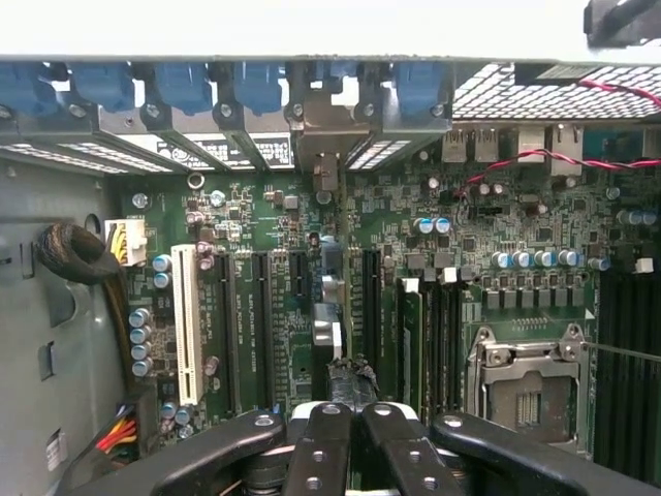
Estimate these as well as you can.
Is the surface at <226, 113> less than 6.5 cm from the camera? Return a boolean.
False
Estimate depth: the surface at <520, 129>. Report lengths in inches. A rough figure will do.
Approximately 8 in
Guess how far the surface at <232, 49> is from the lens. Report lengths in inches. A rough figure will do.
Approximately 3 in
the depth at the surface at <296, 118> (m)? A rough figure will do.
Approximately 0.12 m
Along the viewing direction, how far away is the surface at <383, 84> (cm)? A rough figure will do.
Approximately 12 cm
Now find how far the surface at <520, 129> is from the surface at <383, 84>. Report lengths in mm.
Approximately 118 mm
